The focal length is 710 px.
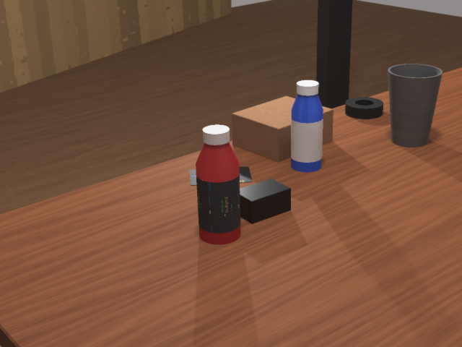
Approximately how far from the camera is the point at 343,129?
1.16m

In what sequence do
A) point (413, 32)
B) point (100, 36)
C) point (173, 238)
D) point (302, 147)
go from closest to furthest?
point (173, 238)
point (302, 147)
point (100, 36)
point (413, 32)

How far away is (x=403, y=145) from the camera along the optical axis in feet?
3.55

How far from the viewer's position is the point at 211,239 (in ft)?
2.69

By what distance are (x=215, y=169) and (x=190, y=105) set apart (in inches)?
125.59

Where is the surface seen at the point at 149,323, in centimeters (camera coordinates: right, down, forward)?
(-7.8, 14.5, 68.4)

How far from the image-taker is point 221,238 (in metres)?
0.82

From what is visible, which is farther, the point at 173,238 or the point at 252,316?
the point at 173,238

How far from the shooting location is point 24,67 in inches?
172.95

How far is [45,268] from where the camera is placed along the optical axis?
0.78 metres

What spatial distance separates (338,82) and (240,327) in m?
2.23

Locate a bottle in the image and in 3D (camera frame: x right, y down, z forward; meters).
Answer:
(218, 188), at (-0.014, 0.017, 0.792)

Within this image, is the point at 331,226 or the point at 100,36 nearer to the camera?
the point at 331,226

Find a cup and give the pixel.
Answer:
(412, 103)

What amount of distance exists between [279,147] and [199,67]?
145.84 inches

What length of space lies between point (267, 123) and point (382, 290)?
382 mm

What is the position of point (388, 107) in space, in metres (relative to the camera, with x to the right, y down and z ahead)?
(0.278, -0.117, 1.256)

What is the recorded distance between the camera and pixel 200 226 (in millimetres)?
827

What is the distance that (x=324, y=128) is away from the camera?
1.09m
